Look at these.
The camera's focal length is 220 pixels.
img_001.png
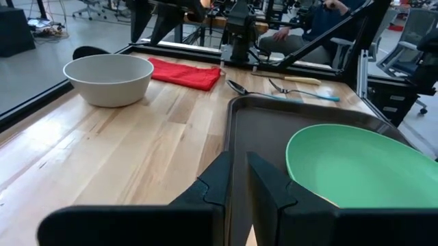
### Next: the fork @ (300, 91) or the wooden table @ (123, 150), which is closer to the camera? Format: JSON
{"value": "wooden table"}

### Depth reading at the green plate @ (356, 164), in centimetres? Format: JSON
{"value_cm": 37.7}

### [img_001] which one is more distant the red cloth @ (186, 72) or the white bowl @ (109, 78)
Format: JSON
{"value": "red cloth"}

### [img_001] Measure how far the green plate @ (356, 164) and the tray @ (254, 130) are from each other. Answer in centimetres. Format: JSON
{"value_cm": 18.6}

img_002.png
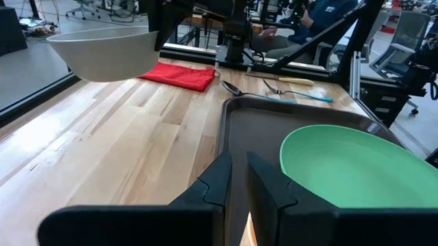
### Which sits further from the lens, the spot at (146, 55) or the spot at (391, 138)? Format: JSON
{"value": "spot at (391, 138)"}

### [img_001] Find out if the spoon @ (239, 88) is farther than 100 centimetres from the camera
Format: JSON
{"value": false}

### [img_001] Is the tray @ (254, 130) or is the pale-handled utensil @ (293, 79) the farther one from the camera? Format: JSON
{"value": "pale-handled utensil"}

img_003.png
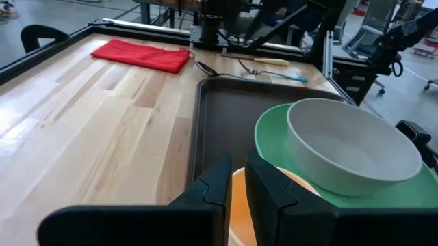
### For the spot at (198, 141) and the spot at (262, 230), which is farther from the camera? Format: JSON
{"value": "spot at (198, 141)"}

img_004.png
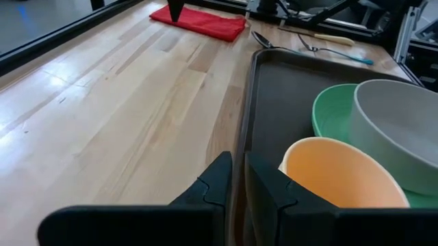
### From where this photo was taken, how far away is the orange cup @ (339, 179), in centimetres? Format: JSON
{"value_cm": 18.8}

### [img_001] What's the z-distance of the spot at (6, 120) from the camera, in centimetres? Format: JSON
{"value_cm": 36.1}

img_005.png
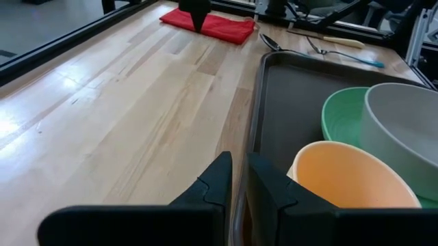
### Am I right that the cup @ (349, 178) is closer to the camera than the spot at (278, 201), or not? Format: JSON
{"value": false}

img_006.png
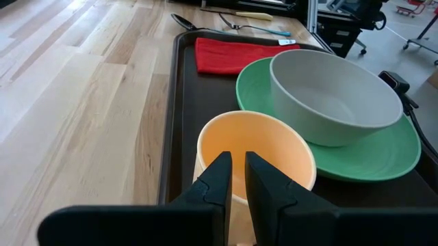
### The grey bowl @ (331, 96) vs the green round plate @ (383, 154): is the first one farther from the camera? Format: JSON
{"value": true}

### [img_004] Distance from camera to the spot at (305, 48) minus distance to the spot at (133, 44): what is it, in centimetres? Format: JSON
{"value_cm": 11.8}

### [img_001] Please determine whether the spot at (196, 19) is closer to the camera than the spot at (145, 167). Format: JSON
{"value": false}

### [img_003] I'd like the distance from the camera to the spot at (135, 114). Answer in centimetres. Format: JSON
{"value_cm": 39.2}

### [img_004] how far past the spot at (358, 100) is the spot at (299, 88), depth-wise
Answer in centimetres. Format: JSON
{"value_cm": 11.7}

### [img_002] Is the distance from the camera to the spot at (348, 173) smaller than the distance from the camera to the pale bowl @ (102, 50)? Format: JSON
{"value": false}

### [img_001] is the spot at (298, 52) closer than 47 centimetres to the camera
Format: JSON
{"value": false}

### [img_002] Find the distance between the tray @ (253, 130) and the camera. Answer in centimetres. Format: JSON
{"value_cm": 45.0}

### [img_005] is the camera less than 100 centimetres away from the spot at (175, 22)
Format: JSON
{"value": true}

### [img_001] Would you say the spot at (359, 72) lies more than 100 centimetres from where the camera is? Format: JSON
{"value": false}

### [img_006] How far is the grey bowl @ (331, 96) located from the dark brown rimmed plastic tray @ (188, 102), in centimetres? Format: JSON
{"value_cm": 23.0}

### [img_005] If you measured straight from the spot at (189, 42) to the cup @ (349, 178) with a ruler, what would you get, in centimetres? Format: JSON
{"value_cm": 43.8}

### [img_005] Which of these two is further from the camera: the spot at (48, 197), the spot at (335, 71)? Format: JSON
{"value": "spot at (335, 71)"}

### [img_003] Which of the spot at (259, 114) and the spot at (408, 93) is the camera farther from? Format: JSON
{"value": "spot at (408, 93)"}

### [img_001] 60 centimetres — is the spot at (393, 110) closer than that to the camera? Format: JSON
{"value": false}

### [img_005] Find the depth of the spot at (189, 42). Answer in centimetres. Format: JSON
{"value_cm": 50.8}

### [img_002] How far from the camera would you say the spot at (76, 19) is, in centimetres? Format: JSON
{"value_cm": 431.9}

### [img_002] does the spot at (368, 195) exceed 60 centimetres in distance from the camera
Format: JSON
{"value": false}

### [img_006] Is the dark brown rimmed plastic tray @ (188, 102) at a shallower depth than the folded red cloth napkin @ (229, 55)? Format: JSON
{"value": true}

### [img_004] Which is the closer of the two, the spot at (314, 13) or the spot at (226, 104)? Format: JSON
{"value": "spot at (226, 104)"}

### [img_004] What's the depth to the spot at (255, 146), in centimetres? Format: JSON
{"value_cm": 29.0}

